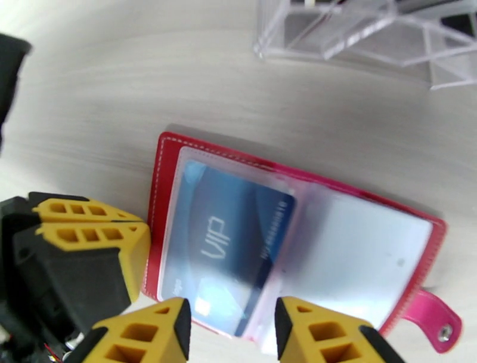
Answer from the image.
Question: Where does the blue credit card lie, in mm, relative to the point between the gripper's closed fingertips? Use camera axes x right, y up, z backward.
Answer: [-5, 32, -24]

